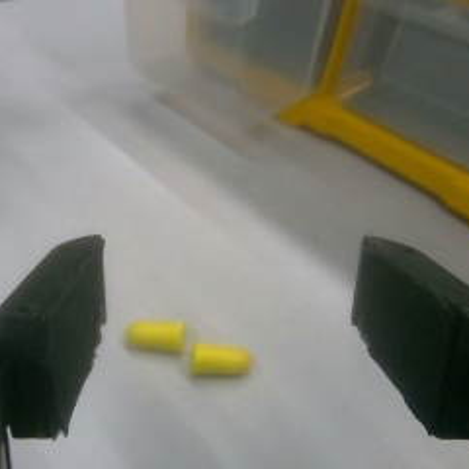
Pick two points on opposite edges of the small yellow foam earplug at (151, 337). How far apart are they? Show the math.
Physical size ≈ 2.4 cm
Endpoints: (127, 337), (184, 337)
Size in pixels = 184 - 127 = 57 px
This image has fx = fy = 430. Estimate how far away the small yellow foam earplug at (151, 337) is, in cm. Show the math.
Depth = focal length · physical size / size in pixels = 430 · 2.4 / 57 = 18.1 cm
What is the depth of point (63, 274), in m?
0.079
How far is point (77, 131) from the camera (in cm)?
29.5
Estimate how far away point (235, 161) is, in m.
0.282
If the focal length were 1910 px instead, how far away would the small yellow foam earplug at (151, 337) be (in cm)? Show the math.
Depth = focal length · physical size / size in pixels = 1910 · 2.4 / 57 = 80.4 cm
